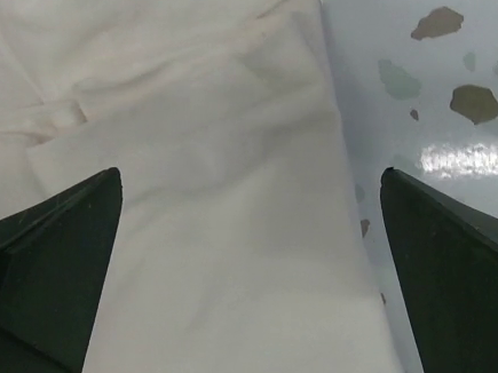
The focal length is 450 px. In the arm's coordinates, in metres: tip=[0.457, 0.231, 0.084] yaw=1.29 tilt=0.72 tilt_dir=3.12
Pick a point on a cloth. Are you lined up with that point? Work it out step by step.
Cloth: pixel (165, 74)
Going straight down, the gripper lands at: (283, 138)
Offset right in the picture: about -0.057 m
Offset up in the picture: about 0.029 m
Picture right, in the arm's axes = (cos(yaw), sin(yaw)) = (cos(1.29), sin(1.29)) = (0.277, 0.961)
Picture up, in the arm's axes = (-sin(yaw), cos(yaw)) = (-0.961, 0.277)
Move = offset right * picture right + offset up * picture up = -0.057 * (0.277, 0.961) + 0.029 * (-0.961, 0.277) = (-0.044, -0.047) m
Goal = tip + move = (0.457, 0.231) + (-0.044, -0.047) = (0.413, 0.184) m
Distance to move = sqrt((-0.044)^2 + (-0.047)^2) = 0.064 m
Lined up (within 0.02 m)? 0.064 >= 0.02, so no
